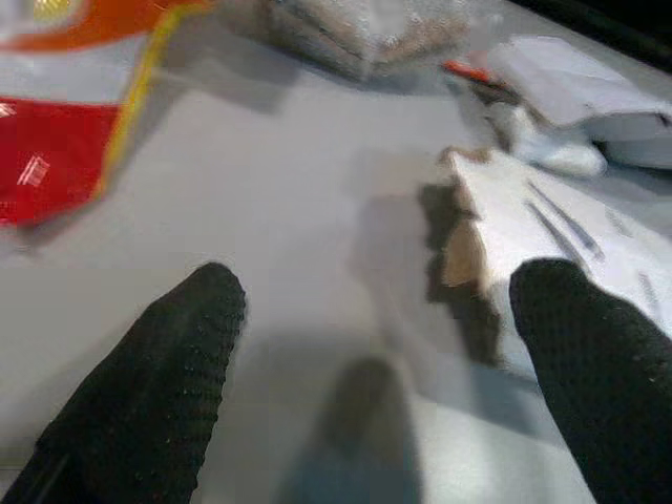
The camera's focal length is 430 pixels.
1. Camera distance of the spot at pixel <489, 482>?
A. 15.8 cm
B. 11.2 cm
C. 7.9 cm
B.
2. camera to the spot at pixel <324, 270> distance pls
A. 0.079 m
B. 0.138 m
B.
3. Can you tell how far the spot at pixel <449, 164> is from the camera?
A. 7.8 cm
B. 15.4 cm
B.
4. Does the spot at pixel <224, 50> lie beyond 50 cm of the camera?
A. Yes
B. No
B.
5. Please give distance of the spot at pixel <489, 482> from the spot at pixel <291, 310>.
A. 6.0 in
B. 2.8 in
B.
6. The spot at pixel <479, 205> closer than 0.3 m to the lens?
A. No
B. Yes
B.
